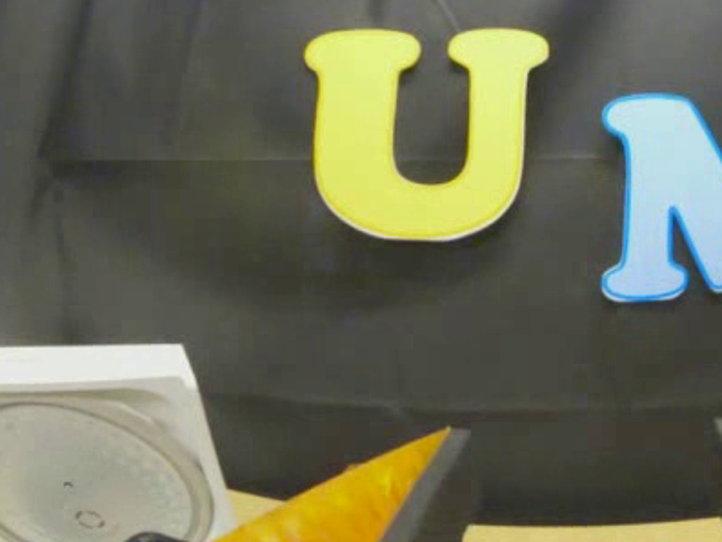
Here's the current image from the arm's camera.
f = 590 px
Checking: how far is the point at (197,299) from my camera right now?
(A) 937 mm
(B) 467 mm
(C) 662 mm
(A)
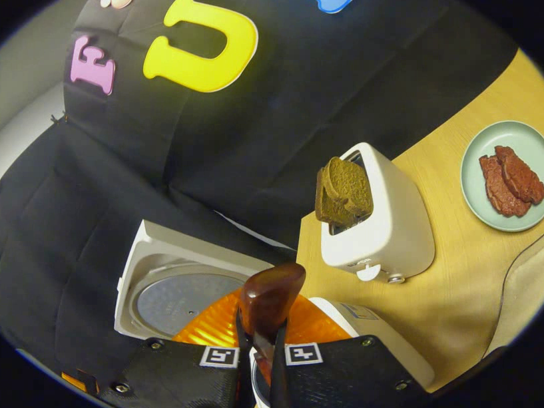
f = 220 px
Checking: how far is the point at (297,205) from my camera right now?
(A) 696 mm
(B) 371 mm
(A)
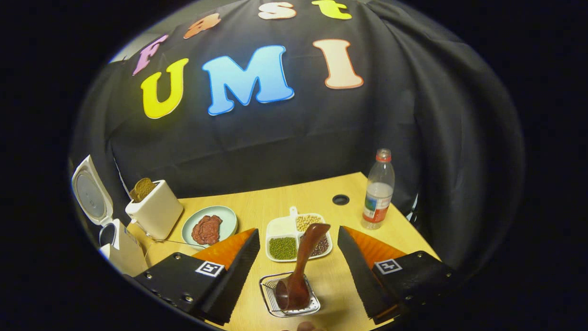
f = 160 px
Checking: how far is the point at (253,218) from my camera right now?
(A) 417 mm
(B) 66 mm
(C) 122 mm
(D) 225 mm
(A)
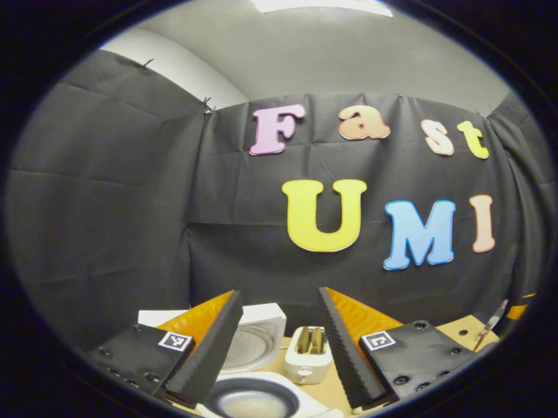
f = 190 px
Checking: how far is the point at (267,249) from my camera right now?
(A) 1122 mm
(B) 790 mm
(B)
